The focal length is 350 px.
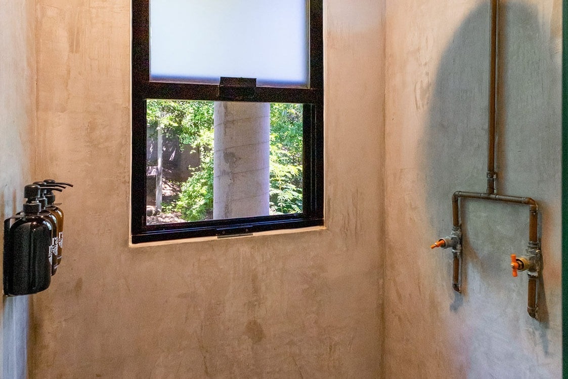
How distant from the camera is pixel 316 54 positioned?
1788 mm

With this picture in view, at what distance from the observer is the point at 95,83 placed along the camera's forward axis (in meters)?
1.42

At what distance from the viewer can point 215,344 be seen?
1.64 m

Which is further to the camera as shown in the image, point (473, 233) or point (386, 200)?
point (386, 200)

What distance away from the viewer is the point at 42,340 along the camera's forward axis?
1376 mm

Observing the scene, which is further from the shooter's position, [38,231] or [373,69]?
[373,69]

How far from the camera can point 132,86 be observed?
1506 mm

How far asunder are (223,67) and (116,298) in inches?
44.3

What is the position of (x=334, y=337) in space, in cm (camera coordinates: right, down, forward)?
(26, 78, 185)

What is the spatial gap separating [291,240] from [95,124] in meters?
1.01

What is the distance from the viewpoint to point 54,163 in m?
1.38

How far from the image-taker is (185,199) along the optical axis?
177 cm

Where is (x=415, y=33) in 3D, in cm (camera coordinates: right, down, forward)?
(63, -74, 168)

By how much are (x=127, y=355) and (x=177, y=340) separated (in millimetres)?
207

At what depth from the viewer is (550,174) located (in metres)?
1.12

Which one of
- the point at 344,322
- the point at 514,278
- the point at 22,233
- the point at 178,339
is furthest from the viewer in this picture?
the point at 344,322

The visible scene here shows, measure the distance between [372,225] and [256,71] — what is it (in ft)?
3.31

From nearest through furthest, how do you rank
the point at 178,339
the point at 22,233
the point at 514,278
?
the point at 22,233 < the point at 514,278 < the point at 178,339

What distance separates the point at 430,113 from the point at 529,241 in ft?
2.33

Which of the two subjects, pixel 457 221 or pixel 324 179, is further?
pixel 324 179

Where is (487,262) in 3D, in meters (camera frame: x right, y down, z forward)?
(0.78, 0.28, 1.34)

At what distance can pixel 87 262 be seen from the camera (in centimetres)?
143

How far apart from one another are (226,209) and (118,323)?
2.27ft
